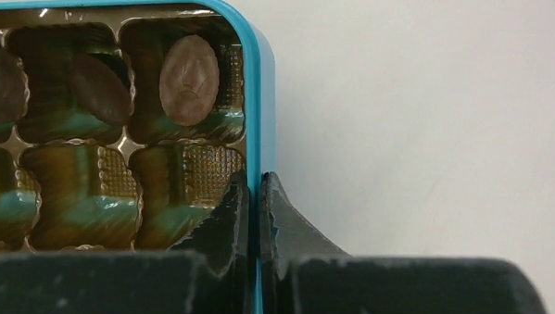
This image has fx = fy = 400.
Quick one: depth of the spot at pixel (409, 50)?
=> about 33 cm
Depth of the spot at pixel (361, 171) from the viewer?
=> about 31 cm
Measure the spot at pixel (483, 43) to the spot at pixel (470, 127), straight line.
=> about 8 cm
Calculate the distance from the spot at pixel (484, 40) to the spot at pixel (150, 42).
=> about 31 cm
Could you tell me how far apart the spot at pixel (409, 50) and the spot at pixel (361, 171) really are?
=> about 11 cm
